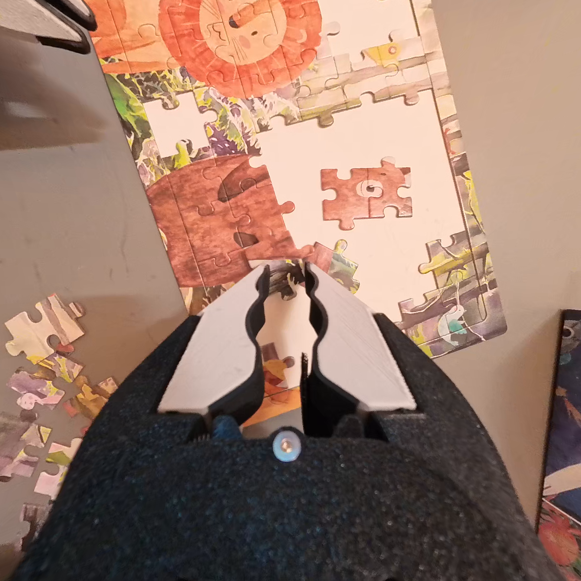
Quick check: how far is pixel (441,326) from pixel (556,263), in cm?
10.3 cm

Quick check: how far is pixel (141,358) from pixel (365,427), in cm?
15.1 cm

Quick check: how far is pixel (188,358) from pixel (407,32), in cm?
24.2 cm

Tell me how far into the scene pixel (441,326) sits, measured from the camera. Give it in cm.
17.9 cm

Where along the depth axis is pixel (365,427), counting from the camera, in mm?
65 mm

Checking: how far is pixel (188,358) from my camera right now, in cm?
7.6 cm

